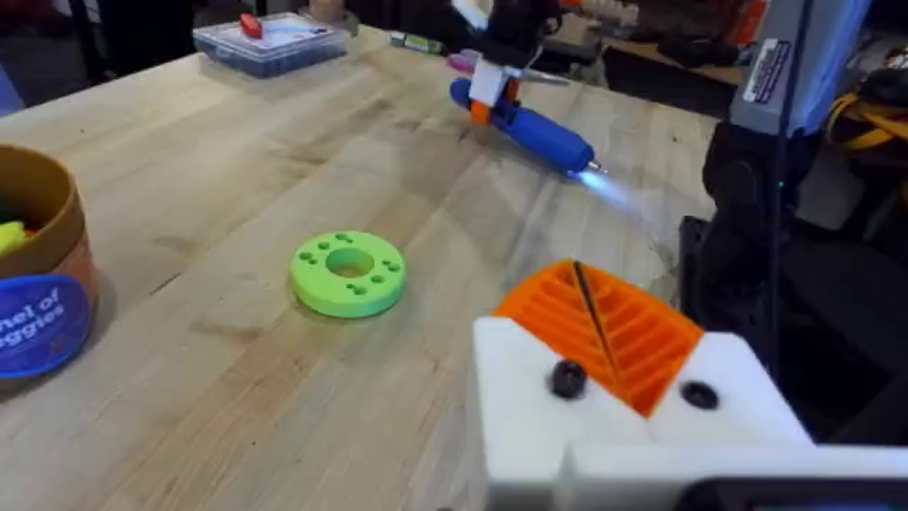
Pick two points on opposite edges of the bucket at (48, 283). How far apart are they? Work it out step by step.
Real span ≈ 12.8 cm
Opposite edges: (48, 158), (48, 369)
Span in pixels = 369 - 158 = 211 px
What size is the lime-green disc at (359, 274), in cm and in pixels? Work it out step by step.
Real span ≈ 8.5 cm
Opposite edges: (291, 274), (405, 274)
Span in pixels = 405 - 291 = 114 px
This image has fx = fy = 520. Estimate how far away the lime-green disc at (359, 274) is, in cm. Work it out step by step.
Depth = focal length * real span / span in pixels = 520 * 8.5 / 114 = 38.8 cm
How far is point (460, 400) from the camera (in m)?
0.342
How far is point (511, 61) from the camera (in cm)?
56.1
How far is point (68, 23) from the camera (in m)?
2.945
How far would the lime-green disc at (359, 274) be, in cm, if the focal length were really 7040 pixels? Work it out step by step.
Depth = focal length * real span / span in pixels = 7040 * 8.5 / 114 = 524.9 cm
